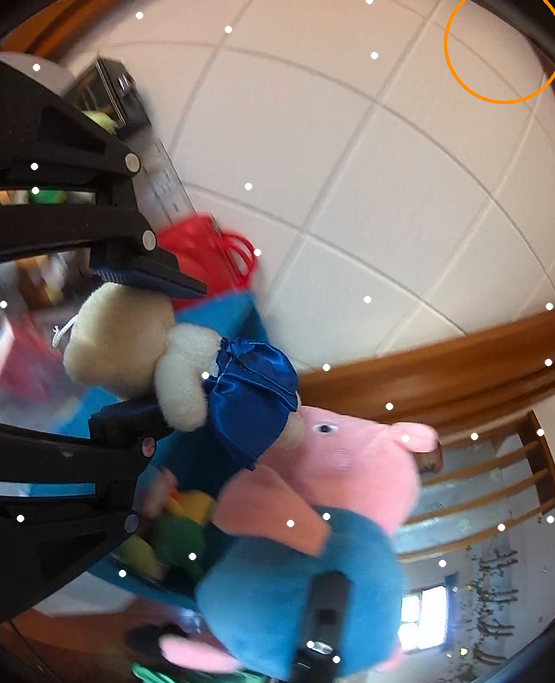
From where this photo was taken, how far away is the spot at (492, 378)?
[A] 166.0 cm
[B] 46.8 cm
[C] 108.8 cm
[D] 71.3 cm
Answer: D
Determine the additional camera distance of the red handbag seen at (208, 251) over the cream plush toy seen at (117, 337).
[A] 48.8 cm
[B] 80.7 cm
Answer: A
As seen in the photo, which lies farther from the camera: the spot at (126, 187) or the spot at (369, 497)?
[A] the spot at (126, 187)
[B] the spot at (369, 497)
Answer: B
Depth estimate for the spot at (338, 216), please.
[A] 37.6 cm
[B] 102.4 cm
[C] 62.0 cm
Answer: C
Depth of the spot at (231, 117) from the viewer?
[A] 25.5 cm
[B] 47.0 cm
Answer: B
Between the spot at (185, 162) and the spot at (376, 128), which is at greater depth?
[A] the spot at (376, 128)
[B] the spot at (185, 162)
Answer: B
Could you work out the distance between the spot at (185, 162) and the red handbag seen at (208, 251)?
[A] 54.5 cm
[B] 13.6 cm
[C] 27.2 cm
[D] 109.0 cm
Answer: C
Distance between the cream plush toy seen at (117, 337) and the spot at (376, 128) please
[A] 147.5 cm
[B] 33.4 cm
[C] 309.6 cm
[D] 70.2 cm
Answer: D
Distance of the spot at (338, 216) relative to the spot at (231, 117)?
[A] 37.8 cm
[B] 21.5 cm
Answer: A
